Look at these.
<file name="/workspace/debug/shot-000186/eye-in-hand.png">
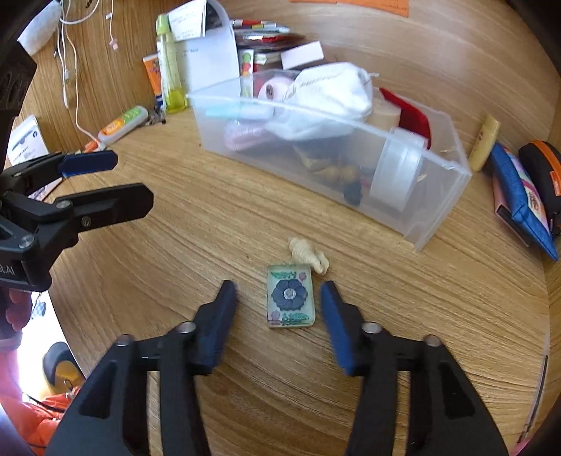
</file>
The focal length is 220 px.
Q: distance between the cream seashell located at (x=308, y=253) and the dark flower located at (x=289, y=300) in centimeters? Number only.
3.3
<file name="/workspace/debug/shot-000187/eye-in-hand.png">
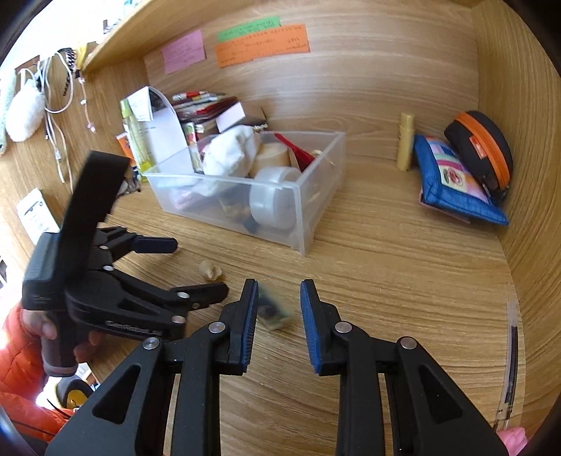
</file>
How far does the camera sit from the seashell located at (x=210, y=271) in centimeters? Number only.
19.3
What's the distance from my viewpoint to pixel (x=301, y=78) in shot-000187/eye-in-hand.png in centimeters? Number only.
33.5
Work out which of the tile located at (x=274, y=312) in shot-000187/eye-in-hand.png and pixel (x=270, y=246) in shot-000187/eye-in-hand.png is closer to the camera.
tile located at (x=274, y=312) in shot-000187/eye-in-hand.png
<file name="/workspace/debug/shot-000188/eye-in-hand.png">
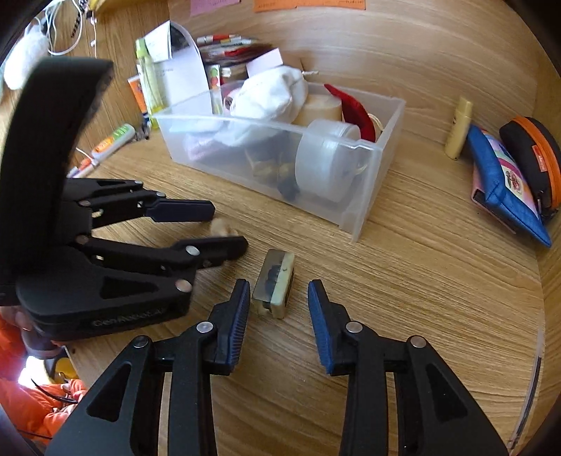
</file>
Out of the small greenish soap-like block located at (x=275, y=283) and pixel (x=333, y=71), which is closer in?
small greenish soap-like block located at (x=275, y=283)
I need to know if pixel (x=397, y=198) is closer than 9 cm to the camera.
nope
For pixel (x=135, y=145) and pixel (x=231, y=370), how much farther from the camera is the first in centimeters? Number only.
27.2
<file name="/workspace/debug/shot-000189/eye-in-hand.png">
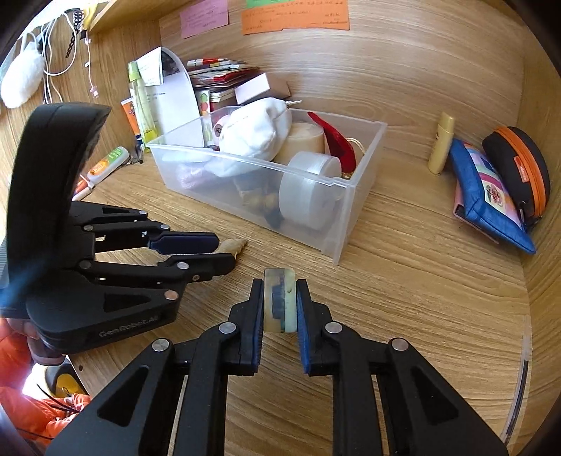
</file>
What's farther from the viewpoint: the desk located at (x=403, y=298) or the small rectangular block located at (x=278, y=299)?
desk
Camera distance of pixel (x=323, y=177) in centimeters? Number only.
13.0
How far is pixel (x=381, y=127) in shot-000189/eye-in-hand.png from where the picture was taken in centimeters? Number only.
19.9
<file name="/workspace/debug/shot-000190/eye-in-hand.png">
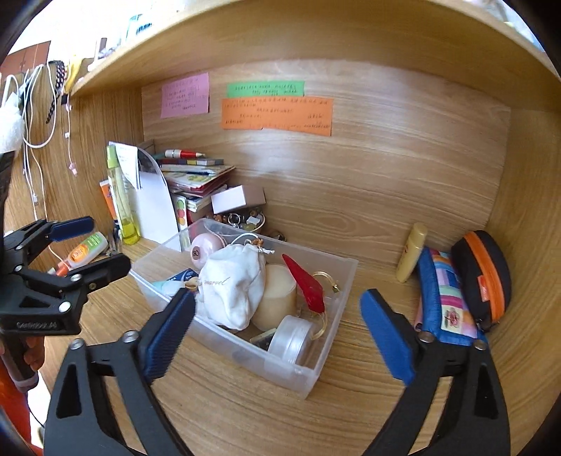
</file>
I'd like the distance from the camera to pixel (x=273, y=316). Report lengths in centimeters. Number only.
23.4
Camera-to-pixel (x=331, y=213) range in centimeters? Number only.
38.0
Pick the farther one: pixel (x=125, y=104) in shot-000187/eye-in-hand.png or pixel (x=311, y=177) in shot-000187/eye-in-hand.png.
pixel (x=125, y=104) in shot-000187/eye-in-hand.png
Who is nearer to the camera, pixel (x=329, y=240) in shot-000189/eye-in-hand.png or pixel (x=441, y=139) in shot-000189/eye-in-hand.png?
pixel (x=329, y=240) in shot-000189/eye-in-hand.png
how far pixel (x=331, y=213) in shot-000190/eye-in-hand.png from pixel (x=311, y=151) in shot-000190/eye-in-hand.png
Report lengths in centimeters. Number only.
11.5
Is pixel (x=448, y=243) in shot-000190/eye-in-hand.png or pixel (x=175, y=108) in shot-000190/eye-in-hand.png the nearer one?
pixel (x=448, y=243) in shot-000190/eye-in-hand.png
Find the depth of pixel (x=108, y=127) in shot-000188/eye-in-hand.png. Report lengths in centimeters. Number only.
33.9
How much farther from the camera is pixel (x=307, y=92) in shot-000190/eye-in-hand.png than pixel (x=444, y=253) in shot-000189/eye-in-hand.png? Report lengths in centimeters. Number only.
12.0
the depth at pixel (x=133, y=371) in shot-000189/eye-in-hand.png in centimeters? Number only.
4.9
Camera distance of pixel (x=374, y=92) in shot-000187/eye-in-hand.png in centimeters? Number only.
29.6
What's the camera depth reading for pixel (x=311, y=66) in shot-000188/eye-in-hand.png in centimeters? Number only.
30.3
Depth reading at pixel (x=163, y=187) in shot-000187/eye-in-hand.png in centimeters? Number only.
27.3
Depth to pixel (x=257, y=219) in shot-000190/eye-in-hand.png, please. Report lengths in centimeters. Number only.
39.3
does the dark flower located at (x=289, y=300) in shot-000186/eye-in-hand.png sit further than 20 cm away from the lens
nope
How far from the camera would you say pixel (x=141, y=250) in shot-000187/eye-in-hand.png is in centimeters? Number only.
19.5
